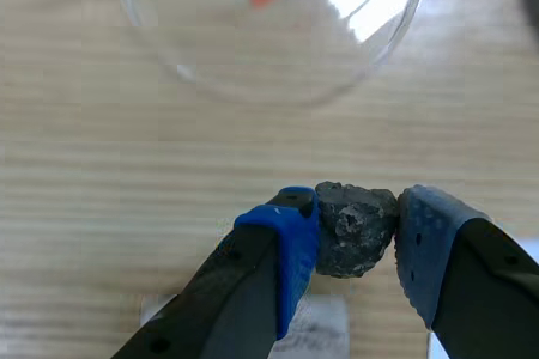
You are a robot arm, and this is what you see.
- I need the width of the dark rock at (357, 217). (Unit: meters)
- Approx. 0.023 m
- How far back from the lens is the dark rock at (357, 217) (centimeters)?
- Approx. 14.1 cm
